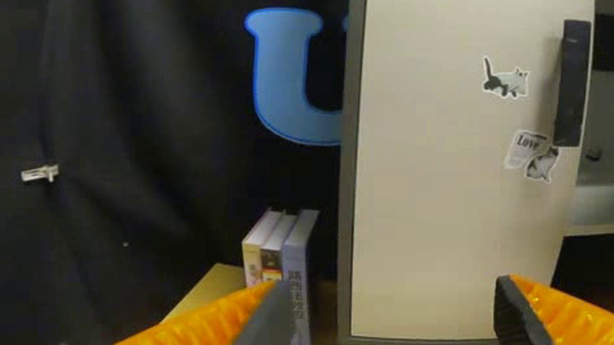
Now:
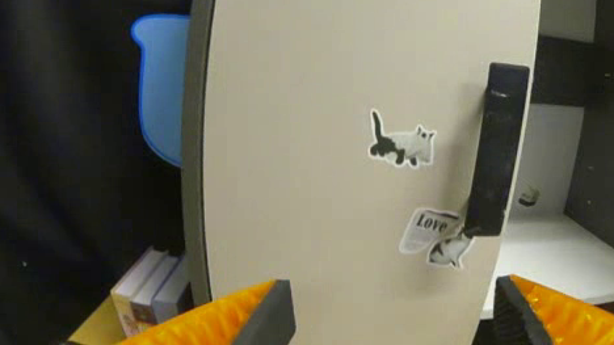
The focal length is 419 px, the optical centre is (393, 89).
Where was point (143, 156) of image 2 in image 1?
[257, 135]
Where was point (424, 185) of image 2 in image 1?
[522, 114]
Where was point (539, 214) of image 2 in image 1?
[603, 168]
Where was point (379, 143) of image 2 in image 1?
[491, 83]
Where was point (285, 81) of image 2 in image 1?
[423, 41]
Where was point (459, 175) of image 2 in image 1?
[547, 106]
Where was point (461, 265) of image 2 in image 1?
[550, 180]
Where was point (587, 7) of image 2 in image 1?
out of view
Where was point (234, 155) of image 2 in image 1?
[385, 96]
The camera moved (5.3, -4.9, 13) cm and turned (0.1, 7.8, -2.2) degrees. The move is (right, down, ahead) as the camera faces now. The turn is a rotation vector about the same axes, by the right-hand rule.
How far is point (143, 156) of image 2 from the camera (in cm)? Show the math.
In image 1: (257, 135)
Lens distortion: too large to triangulate
Depth ≈ 65.4 cm
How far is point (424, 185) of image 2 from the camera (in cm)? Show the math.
In image 1: (522, 114)
Lens distortion: too large to triangulate
Depth ≈ 31.6 cm
